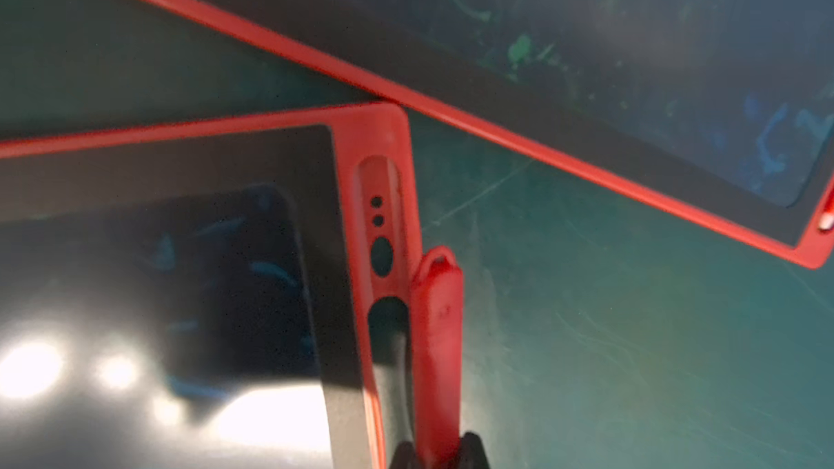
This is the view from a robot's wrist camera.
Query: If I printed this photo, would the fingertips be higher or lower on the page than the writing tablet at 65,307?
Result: In the photo, the fingertips appear lower than the writing tablet at 65,307.
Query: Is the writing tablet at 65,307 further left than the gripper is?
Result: yes
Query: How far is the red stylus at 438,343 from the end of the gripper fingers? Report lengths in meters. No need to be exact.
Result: The straight-line distance between the gripper tips and the red stylus at 438,343 is 0.03 m.
